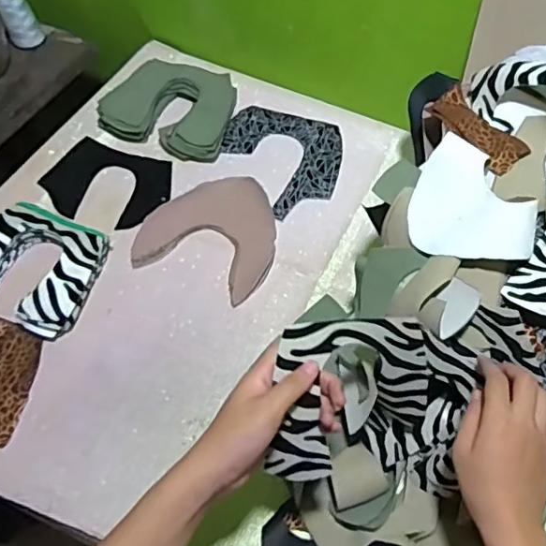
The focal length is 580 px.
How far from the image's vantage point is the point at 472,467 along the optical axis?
431 mm

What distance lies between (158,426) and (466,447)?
0.34 m

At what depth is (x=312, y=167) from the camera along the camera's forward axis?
0.78 m

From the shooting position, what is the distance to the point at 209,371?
26.46 inches

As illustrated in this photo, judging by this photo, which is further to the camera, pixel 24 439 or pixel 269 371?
pixel 24 439

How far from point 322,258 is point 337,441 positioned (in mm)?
227

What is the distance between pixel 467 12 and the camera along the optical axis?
60.2 centimetres

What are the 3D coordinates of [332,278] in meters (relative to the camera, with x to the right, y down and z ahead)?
(0.078, 0.004, 0.697)

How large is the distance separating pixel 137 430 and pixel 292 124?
1.453 ft

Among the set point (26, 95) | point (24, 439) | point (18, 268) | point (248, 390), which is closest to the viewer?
point (248, 390)

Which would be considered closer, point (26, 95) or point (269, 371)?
point (269, 371)

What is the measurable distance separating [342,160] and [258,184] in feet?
0.39

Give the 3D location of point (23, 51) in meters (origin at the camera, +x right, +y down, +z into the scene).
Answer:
(-0.359, -0.337, 0.922)

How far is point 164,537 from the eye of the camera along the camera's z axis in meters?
0.42

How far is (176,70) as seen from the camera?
0.84 metres

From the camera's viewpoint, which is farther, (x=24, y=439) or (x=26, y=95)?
(x=26, y=95)

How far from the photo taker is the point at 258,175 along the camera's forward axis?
778mm

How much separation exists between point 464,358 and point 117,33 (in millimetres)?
734

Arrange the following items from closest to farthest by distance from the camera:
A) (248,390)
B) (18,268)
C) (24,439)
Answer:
(248,390) → (24,439) → (18,268)

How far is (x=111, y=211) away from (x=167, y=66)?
0.749ft

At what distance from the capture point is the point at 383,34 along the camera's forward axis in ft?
2.28

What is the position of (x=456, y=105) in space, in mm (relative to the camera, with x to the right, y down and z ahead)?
(201, -183, 588)

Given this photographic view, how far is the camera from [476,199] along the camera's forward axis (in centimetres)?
51.6
